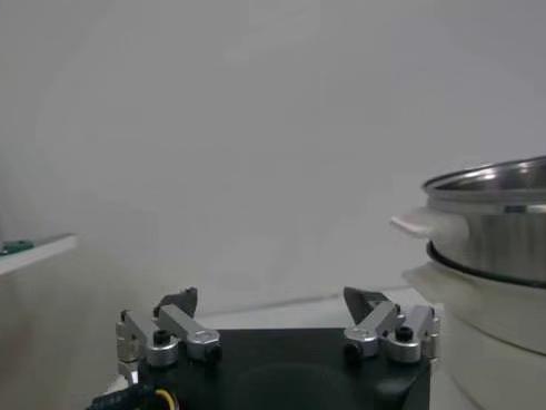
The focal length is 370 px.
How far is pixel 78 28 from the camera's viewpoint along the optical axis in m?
0.670

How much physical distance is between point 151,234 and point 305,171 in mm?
325

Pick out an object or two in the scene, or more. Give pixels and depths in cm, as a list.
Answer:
- steamer wall (527, 217): 27.2 cm

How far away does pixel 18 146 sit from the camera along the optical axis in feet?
2.313

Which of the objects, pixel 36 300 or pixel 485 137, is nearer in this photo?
pixel 485 137

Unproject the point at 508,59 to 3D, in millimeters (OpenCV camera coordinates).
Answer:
(402, -247, 644)

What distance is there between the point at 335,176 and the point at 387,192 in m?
0.099

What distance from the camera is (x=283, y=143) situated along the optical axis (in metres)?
0.679

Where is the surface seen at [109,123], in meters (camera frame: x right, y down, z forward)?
(-0.317, -0.158, 0.690)

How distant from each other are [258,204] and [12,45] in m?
0.571

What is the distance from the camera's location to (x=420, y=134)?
667 mm

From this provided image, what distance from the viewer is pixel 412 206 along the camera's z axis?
0.684 meters

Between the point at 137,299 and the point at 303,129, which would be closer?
the point at 303,129

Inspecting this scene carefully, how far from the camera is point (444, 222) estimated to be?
1.087 ft

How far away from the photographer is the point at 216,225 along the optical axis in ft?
2.312

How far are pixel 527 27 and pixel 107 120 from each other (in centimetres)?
76.2

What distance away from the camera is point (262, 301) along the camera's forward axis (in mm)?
718
